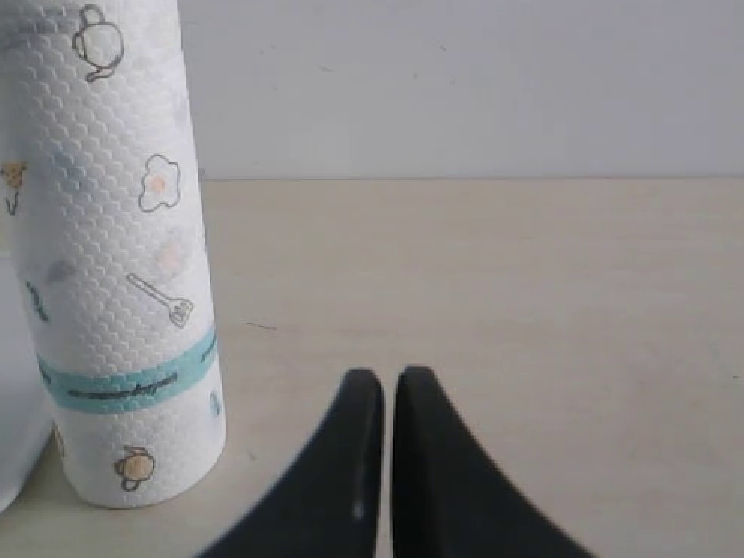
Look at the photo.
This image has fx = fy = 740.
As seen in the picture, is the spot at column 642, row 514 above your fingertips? no
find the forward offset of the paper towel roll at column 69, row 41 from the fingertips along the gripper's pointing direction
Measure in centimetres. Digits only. 17
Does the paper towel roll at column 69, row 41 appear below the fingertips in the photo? no
